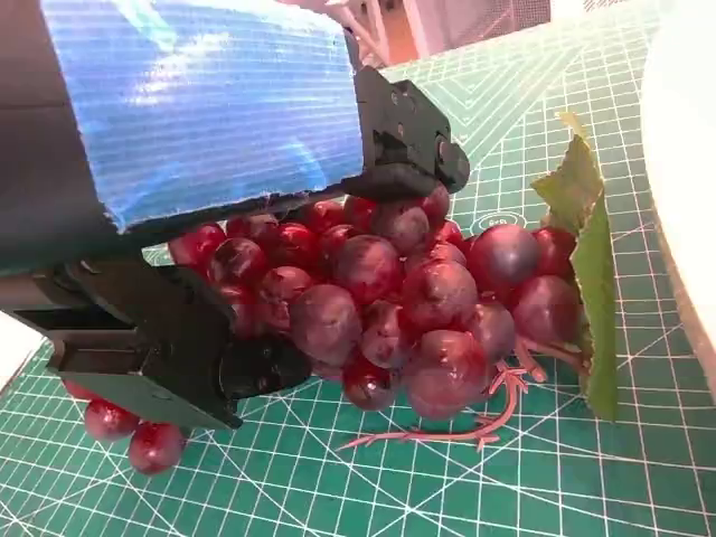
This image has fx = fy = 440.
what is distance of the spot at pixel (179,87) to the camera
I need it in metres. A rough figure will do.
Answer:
I'd say 0.05 m.
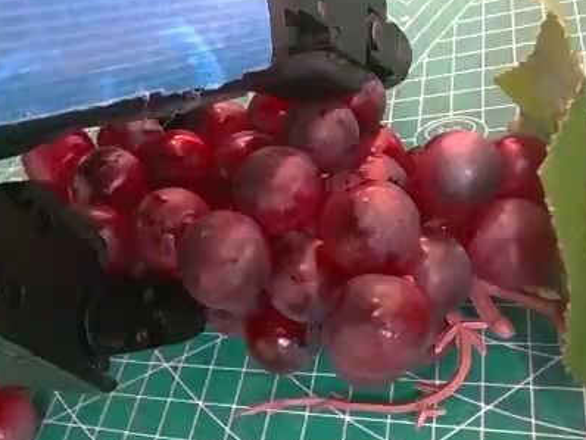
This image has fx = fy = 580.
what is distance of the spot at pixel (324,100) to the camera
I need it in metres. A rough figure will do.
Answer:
I'd say 0.11 m.
